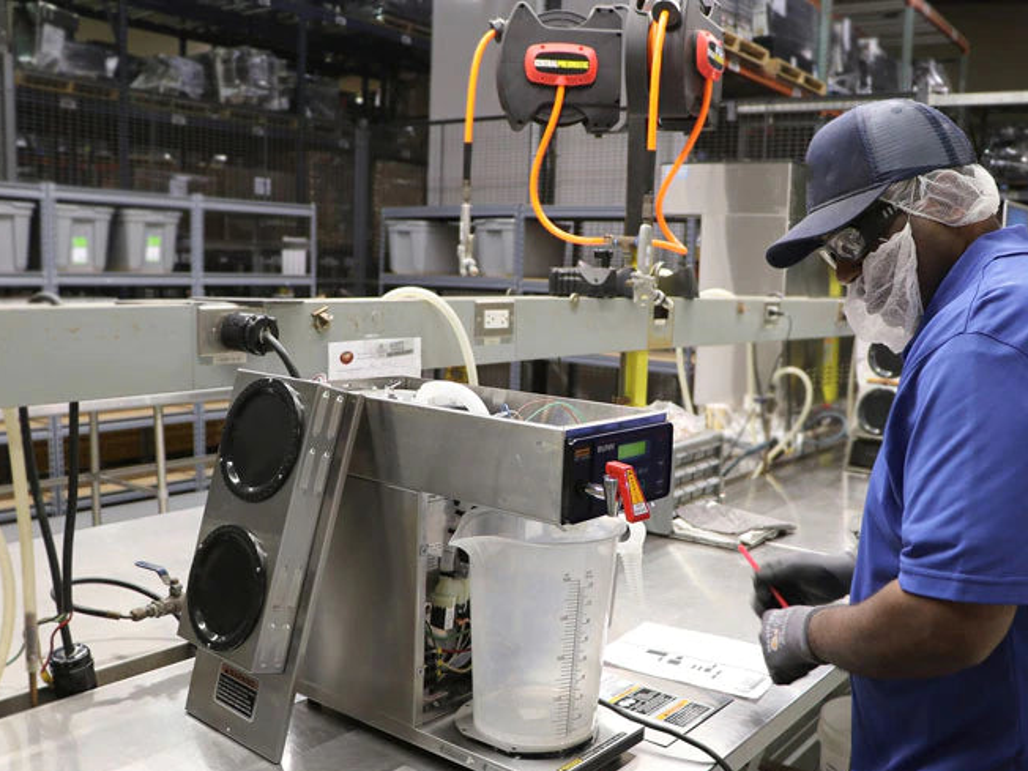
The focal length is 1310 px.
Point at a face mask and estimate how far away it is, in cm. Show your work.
Pixel: (886, 294)
Opposite edges: (877, 342), (907, 223)
Span in the image = √((907 - 877)² + (342 - 223)²) = 123 px
Real span ≈ 16.0 cm
Depth = focal length · real span / span in the image = 1310 · 16.0 / 123 = 170.4 cm
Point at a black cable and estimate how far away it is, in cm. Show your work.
Pixel: (71, 516)
Opposite edges: (65, 651), (74, 402)
Span in the image = √((74 - 65)² + (651 - 402)²) = 249 px
Real span ≈ 34.0 cm
Depth = focal length · real span / span in the image = 1310 · 34.0 / 249 = 178.9 cm
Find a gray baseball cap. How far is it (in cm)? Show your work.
Pixel: (867, 166)
Opposite edges: (767, 249), (940, 112)
Span in the image = √((940 - 767)² + (249 - 112)²) = 221 px
Real span ≈ 27.4 cm
Depth = focal length · real span / span in the image = 1310 · 27.4 / 221 = 162.4 cm
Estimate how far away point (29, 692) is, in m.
1.84
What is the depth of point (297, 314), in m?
1.99
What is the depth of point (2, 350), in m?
1.62
